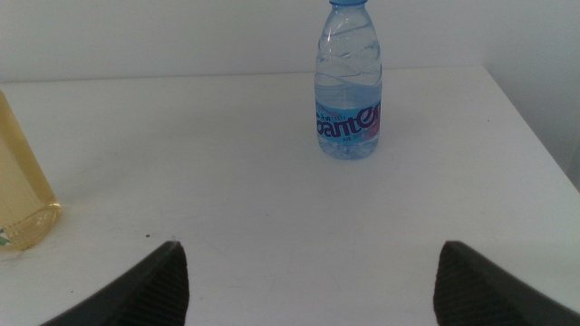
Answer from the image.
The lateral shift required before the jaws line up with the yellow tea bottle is 22.5 cm left.
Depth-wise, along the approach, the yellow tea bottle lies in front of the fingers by 20.9 cm.
